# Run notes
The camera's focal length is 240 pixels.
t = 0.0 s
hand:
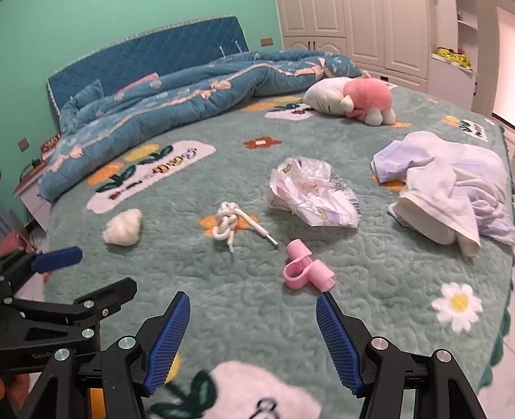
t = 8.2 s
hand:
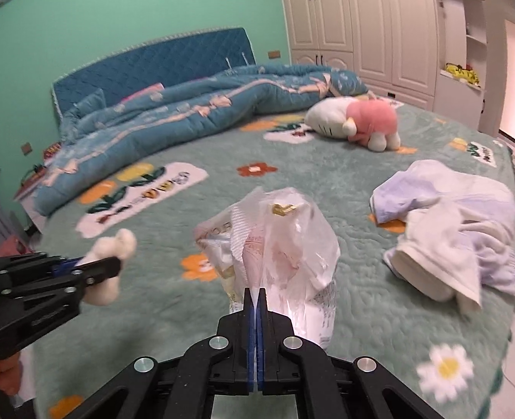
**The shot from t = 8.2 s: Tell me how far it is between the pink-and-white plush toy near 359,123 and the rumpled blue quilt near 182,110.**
62.2 cm.

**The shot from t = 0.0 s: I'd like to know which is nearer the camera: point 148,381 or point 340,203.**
Point 148,381.

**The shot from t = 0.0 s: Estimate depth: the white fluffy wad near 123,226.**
33.1 cm.

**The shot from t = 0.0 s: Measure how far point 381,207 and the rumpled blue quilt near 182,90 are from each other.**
89.6 cm.

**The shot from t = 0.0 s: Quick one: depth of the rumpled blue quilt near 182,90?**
87.9 cm.

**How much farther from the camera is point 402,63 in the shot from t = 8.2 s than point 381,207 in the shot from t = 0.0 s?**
111.1 cm.

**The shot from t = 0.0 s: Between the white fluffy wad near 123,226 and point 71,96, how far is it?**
172.0 cm.

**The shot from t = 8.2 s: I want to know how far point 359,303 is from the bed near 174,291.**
23.1 cm.

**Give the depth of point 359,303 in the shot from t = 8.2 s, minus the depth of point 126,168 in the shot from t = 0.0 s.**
-34.1 cm.

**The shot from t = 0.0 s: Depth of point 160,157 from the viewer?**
57.7 cm.

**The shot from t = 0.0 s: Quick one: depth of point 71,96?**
122.0 cm.

